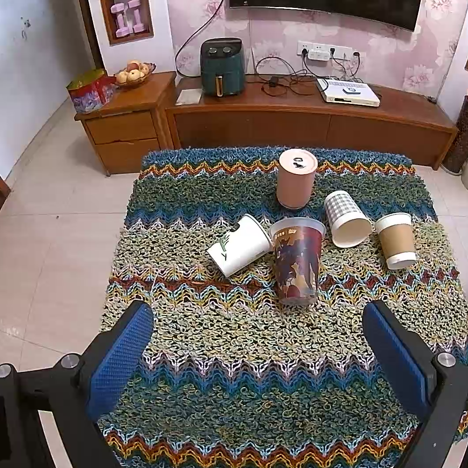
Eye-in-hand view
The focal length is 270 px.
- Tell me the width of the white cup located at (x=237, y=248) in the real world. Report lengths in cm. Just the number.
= 5.9
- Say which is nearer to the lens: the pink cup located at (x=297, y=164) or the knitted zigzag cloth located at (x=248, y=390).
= knitted zigzag cloth
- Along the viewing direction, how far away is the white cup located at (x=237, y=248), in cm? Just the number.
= 39.9
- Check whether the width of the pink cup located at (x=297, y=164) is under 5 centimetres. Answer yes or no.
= no
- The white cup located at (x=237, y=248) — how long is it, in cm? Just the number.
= 8.8
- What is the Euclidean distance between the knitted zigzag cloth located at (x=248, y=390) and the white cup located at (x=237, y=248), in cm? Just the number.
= 20.8
